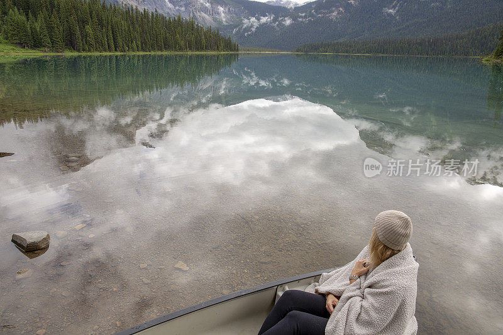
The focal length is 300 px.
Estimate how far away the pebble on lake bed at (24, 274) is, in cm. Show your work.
Edge pixels: (15, 276), (32, 271)
Real span ≈ 27.9 cm
Span in pixels = √((32 − 15)² + (276 − 271)²) = 18 px
Depth = focal length × real span / span in pixels = 300 × 27.9 / 18 = 465.0 cm
